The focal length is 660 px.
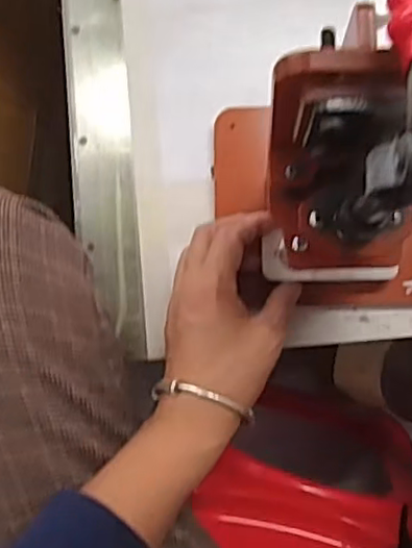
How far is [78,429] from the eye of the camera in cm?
39.1

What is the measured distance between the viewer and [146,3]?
482 millimetres

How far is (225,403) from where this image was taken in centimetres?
38.4

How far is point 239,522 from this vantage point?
0.571 metres

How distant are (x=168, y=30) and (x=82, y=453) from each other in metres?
0.302

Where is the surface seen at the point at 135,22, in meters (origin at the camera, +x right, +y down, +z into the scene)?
(-0.052, -0.188, 0.482)

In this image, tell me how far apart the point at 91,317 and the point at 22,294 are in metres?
0.051

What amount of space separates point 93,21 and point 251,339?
26.9 centimetres

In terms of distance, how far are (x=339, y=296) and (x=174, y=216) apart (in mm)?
130

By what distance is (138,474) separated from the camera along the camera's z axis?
1.179 feet

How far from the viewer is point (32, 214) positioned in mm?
411

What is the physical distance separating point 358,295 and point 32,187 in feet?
1.318

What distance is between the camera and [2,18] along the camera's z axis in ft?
2.059

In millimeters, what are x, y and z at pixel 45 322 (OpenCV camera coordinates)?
(-90, 26, 386)

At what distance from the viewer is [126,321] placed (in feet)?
1.558

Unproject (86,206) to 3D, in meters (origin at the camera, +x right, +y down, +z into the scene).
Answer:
(-0.085, -0.050, 0.480)

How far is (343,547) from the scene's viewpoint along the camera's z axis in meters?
0.535
